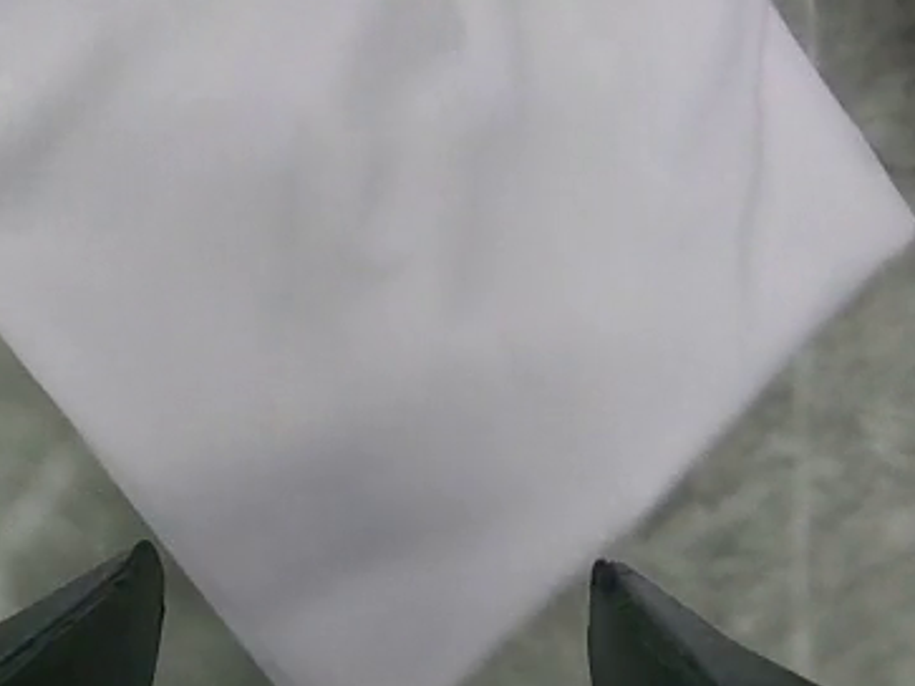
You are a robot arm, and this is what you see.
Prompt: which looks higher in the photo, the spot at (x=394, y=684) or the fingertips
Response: The fingertips

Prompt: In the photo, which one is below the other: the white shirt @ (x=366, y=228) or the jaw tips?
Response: The jaw tips

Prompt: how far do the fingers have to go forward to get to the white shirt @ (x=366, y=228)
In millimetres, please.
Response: Around 142 mm

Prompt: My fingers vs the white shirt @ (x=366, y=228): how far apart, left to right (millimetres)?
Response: 9 mm to the left

